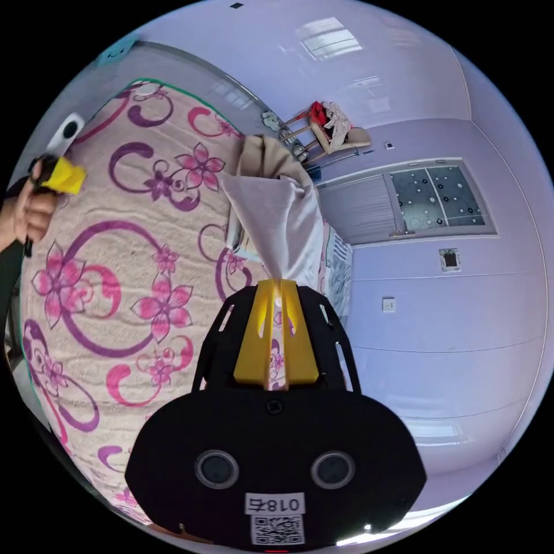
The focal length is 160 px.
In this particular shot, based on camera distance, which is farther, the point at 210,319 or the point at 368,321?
the point at 368,321

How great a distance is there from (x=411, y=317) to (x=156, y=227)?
4.788ft

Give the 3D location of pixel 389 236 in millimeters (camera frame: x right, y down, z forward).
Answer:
(944, -387, 1158)

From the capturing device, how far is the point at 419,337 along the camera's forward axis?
0.88 meters

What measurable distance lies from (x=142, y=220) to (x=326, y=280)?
849 millimetres

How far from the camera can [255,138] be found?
340mm

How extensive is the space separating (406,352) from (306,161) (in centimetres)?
221.0

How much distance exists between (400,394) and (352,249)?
1273 mm

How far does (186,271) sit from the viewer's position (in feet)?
1.05

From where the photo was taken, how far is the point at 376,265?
1193mm

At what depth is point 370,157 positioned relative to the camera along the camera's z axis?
4.217 feet

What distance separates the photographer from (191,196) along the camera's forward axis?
12.37 inches

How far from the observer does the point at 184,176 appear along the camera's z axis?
0.952 feet

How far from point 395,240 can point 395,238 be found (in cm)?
2.7

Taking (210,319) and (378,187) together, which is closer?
(210,319)

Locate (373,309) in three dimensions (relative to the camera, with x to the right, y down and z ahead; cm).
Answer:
(75.7, 20.6, 115.3)

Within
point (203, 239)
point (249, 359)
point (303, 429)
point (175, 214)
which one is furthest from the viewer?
point (203, 239)

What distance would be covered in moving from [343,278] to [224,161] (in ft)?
3.35

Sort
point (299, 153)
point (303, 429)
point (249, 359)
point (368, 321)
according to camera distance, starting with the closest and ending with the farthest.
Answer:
point (303, 429) → point (249, 359) → point (368, 321) → point (299, 153)

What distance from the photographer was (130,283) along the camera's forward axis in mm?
226

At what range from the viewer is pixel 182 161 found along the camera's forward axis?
0.909ft

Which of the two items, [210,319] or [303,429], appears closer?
[303,429]

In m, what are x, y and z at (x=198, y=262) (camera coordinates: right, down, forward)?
(-0.178, -0.045, 0.344)
